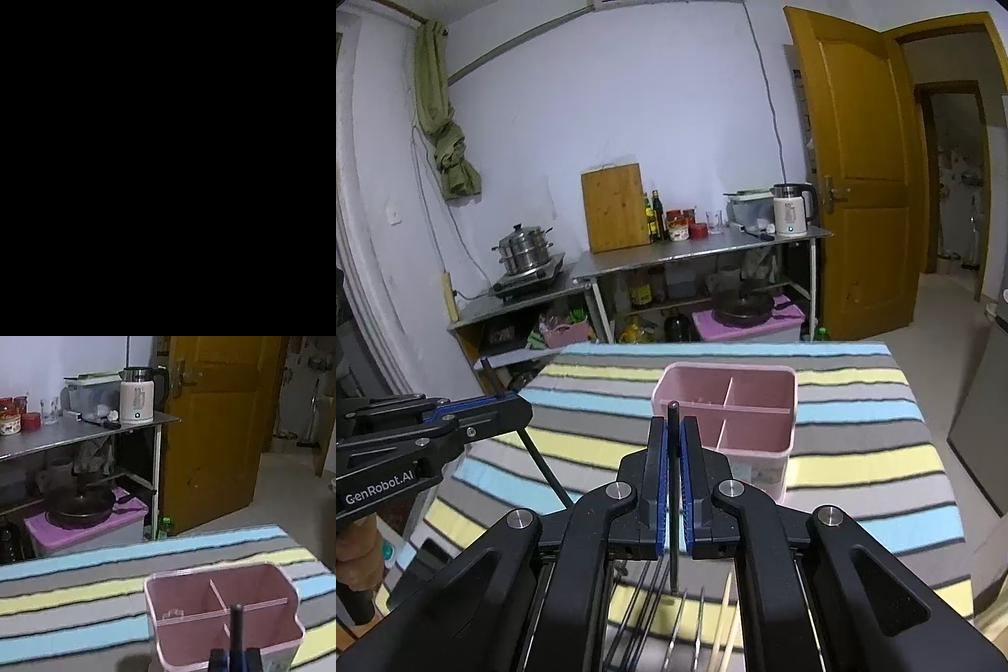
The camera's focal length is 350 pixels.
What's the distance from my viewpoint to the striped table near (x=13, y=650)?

The distance between the lens and the striped table near (x=13, y=650) is 0.40 meters.

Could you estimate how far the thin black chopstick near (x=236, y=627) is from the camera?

In this image, the depth of the thin black chopstick near (x=236, y=627) is roughly 0.12 meters.

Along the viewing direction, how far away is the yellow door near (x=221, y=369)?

The z-distance from the camera to the yellow door near (x=221, y=369) is 1.71 meters.

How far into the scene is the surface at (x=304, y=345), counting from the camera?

The depth of the surface at (x=304, y=345) is 3.45 meters.

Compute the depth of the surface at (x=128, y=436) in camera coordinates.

In this image, the depth of the surface at (x=128, y=436) is roughly 1.83 meters.

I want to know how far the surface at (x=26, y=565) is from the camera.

The estimated depth of the surface at (x=26, y=565) from the camera is 0.59 meters.

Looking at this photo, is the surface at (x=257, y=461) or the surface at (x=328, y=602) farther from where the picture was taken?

In terms of distance to the camera, between the surface at (x=257, y=461) and the surface at (x=328, y=602) the larger belongs to the surface at (x=257, y=461).

